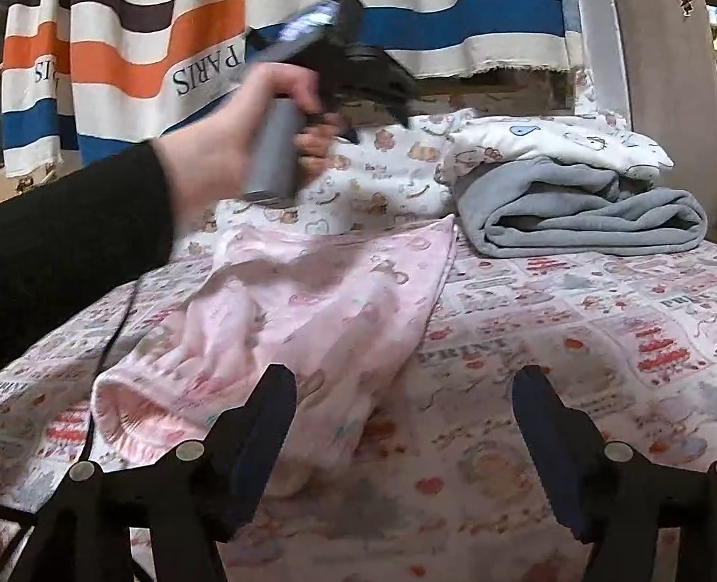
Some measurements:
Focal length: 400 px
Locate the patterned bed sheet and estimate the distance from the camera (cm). 602,349, 19.3cm
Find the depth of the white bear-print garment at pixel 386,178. 56.5cm
